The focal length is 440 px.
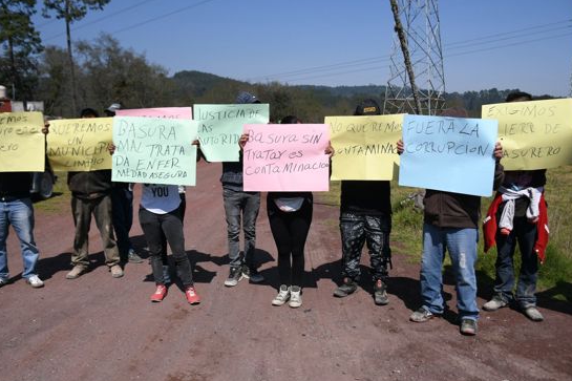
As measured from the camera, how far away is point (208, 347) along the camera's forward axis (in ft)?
13.1

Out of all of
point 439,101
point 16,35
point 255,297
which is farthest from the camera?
point 16,35

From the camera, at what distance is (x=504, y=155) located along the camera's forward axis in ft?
14.8

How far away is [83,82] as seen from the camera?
47.3 metres

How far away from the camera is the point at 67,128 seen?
5455mm

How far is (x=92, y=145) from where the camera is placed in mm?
5408

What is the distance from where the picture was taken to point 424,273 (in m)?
4.59

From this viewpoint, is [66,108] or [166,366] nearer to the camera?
[166,366]

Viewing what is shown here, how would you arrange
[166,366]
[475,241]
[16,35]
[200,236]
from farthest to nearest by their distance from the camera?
[16,35] > [200,236] > [475,241] > [166,366]

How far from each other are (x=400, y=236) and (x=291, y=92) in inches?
2069

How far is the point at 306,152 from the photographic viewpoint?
4870mm

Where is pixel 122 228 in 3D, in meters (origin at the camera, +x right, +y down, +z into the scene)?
(-2.36, 0.54, 6.37)

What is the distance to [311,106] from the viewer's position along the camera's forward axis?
59879mm

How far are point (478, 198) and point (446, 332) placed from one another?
4.46ft

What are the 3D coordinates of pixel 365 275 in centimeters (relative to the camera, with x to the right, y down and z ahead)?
(108, 115, 603)

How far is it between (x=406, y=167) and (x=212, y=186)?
1067cm

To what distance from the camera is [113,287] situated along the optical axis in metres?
5.51

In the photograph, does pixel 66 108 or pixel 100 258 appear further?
pixel 66 108

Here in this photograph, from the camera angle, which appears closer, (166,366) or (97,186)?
(166,366)

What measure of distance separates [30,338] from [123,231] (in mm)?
2362

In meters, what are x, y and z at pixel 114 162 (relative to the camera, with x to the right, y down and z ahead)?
(-1.98, -0.33, 5.10)

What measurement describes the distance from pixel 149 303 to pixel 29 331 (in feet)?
3.86

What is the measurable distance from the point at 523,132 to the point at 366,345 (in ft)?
8.58
